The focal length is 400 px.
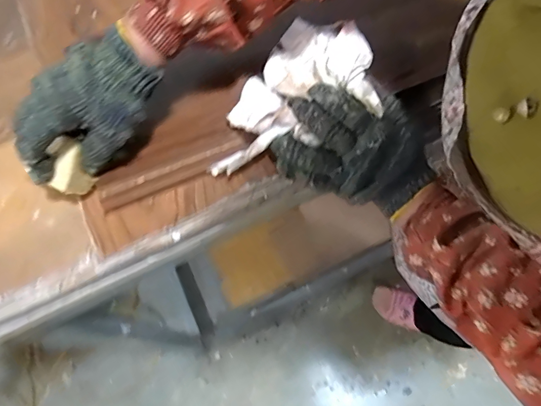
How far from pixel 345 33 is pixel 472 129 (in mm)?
154

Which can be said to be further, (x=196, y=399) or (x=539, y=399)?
(x=196, y=399)

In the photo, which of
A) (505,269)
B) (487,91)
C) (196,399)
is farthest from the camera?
(196,399)

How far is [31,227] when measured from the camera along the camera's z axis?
385 mm

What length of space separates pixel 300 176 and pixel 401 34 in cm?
19.2

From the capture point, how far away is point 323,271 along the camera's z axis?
1.199m

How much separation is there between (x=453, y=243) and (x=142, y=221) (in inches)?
10.80

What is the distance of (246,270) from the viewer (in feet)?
3.855

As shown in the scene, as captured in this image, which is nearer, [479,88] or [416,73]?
[479,88]

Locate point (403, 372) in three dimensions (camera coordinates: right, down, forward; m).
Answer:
(0.367, 0.467, 1.098)

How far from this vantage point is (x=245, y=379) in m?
1.110

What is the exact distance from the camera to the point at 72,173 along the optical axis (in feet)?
1.164

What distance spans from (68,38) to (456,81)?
0.429m

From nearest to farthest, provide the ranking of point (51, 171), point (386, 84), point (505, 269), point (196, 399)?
point (505, 269)
point (51, 171)
point (386, 84)
point (196, 399)

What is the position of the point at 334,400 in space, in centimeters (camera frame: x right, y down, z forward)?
(17.3, 53.4, 107.9)

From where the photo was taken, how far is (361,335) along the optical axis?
1.154 metres

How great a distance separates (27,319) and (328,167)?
318 millimetres

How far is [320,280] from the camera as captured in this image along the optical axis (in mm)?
1188

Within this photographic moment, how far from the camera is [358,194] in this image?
380 millimetres

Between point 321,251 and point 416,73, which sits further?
point 321,251

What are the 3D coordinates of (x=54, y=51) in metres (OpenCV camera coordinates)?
(-0.254, -0.178, 0.466)

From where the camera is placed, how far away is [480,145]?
268mm

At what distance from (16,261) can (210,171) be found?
0.198 meters
